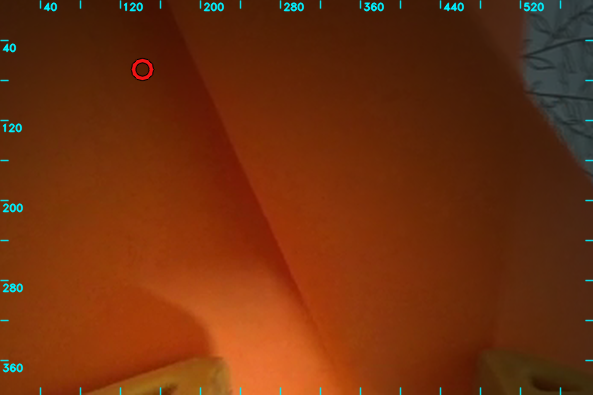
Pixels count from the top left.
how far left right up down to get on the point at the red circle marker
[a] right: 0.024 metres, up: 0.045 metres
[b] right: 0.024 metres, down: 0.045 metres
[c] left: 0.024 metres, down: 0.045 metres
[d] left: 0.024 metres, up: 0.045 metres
[d]

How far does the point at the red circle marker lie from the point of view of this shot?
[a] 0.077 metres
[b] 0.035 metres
[a]

